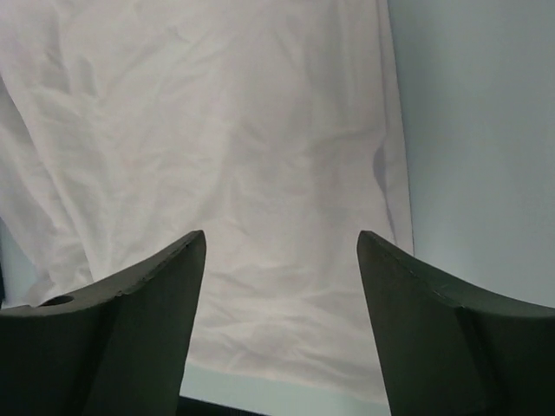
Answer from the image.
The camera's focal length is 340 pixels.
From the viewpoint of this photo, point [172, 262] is 0.104 meters away.
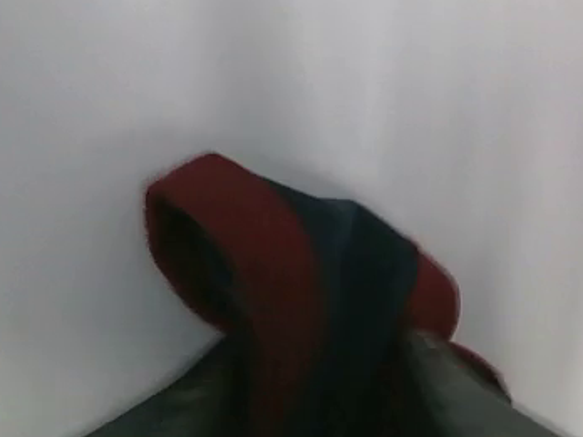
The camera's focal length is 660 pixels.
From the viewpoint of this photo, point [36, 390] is 0.130 meters away.
